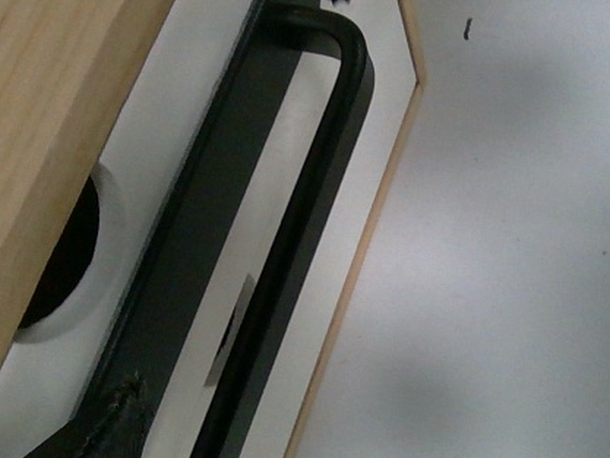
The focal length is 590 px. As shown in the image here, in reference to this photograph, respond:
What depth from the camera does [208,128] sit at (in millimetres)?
149

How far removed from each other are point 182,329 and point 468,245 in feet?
0.623

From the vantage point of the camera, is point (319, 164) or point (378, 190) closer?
point (319, 164)

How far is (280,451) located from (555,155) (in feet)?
0.673

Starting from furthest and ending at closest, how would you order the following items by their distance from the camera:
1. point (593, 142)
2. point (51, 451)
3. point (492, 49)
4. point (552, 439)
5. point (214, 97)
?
point (492, 49)
point (593, 142)
point (552, 439)
point (214, 97)
point (51, 451)

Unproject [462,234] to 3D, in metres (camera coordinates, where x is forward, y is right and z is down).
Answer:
(0.304, 0.083, 0.003)

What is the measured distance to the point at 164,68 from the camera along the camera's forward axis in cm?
13.4

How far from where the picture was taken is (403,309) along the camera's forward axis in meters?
0.299

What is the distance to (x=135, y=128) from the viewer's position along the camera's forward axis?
0.130 metres

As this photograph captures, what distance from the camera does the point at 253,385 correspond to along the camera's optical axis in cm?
14.6

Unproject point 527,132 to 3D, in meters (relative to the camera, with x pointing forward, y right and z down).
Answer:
(0.314, 0.120, -0.052)

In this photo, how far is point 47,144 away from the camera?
11.6cm

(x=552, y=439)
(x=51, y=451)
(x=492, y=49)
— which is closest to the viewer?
(x=51, y=451)

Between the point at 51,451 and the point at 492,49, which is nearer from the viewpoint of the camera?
the point at 51,451

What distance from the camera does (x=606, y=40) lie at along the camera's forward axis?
32.0 centimetres

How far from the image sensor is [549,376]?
267mm

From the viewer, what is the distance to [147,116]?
13.2cm

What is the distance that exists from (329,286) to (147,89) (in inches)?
6.42

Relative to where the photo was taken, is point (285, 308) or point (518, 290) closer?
point (285, 308)

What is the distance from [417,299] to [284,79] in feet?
0.530

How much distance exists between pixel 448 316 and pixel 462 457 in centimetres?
6.8

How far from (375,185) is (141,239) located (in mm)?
185

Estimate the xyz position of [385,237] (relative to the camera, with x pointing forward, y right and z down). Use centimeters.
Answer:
(31.7, 4.4, 0.5)
